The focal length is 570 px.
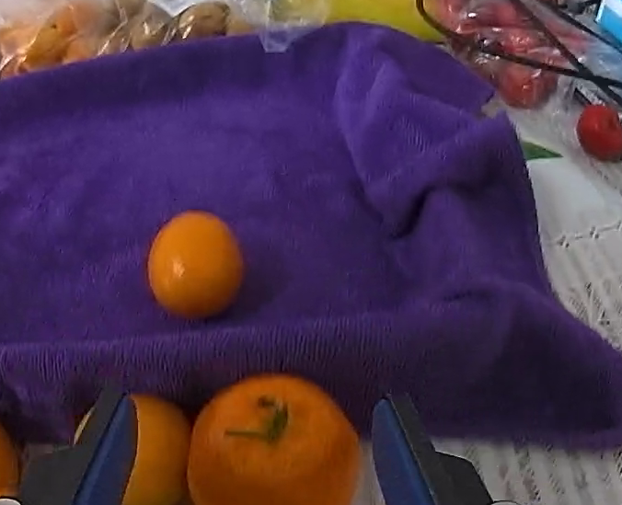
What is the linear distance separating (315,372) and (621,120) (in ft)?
0.71

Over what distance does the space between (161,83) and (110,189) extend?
0.08 meters

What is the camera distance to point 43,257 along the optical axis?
0.22m

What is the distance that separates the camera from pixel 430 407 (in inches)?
5.89

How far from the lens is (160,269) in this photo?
176mm

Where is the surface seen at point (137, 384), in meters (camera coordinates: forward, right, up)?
(0.142, -0.045, -0.035)

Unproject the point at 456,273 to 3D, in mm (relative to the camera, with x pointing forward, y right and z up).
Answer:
(152, 40, -6)

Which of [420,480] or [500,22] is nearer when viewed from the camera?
[420,480]

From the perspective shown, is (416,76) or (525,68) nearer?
(416,76)

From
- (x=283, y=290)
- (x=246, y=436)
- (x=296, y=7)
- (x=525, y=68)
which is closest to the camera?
(x=246, y=436)

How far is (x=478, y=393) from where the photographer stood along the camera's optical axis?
148mm

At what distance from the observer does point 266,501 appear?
0.12 meters

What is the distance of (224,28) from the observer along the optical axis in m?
0.33

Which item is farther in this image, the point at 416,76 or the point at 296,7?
the point at 296,7

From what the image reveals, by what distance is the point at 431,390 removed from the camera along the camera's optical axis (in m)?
0.15

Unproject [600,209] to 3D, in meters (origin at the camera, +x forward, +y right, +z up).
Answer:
(0.218, 0.124, 0.018)

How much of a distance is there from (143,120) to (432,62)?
0.15 metres

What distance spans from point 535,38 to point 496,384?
214 mm

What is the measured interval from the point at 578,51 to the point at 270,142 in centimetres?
17.5

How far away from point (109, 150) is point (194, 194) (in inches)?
2.64

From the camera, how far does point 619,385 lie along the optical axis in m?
0.15

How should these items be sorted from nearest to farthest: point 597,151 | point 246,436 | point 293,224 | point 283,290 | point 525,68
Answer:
point 246,436 < point 283,290 < point 293,224 < point 597,151 < point 525,68

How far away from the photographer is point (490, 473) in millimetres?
147
